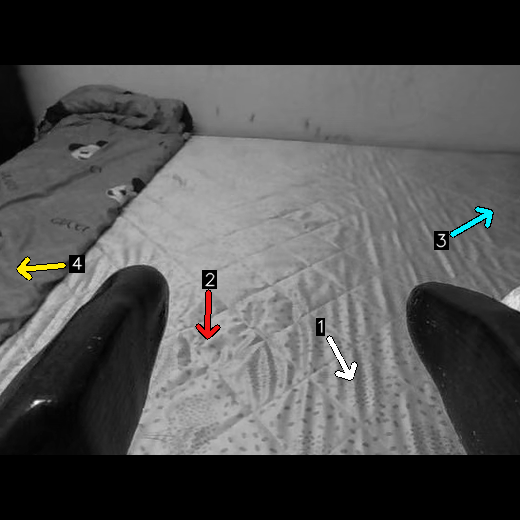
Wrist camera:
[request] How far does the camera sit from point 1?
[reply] Approx. 535 mm
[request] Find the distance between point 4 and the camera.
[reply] Approx. 703 mm
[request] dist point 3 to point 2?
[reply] Approx. 765 mm
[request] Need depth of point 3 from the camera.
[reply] Approx. 934 mm
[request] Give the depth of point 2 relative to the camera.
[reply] Approx. 597 mm
